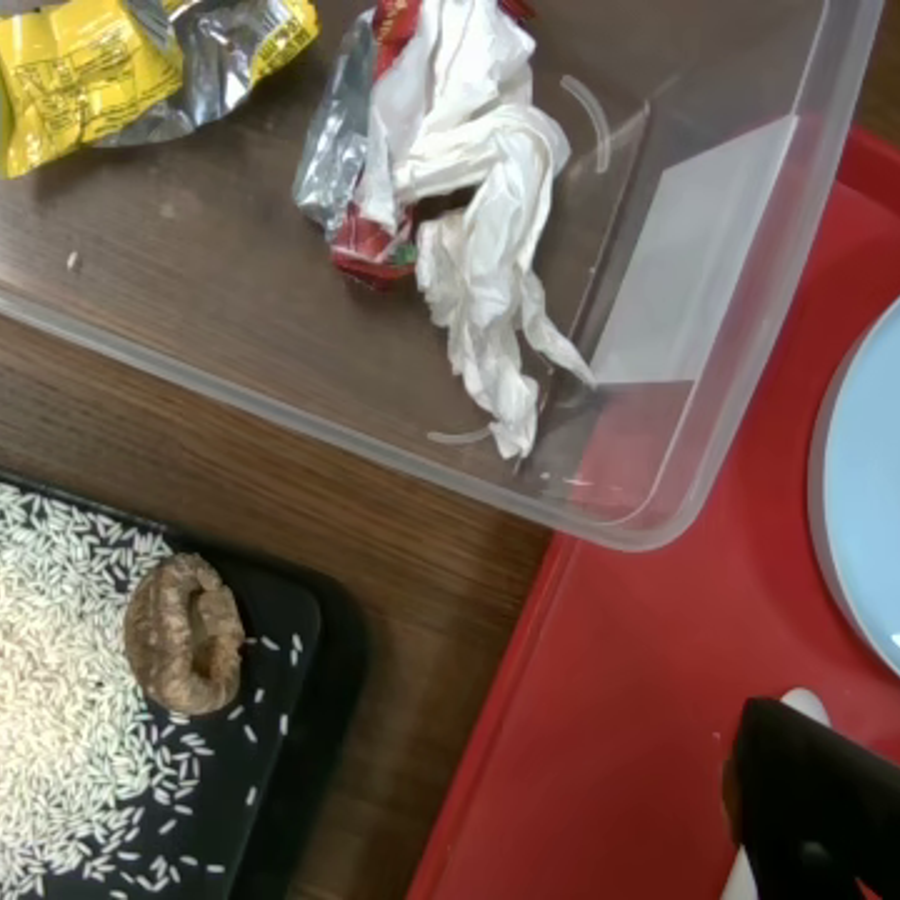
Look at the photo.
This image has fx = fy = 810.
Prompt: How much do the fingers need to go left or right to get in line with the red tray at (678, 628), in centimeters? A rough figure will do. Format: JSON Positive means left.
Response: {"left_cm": -13}

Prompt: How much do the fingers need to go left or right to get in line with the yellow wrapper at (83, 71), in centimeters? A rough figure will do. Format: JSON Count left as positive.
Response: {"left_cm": 8}

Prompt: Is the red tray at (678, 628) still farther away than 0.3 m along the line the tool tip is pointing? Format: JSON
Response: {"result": false}

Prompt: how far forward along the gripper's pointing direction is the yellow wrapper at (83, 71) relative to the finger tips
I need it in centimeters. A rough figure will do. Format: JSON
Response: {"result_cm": 21}

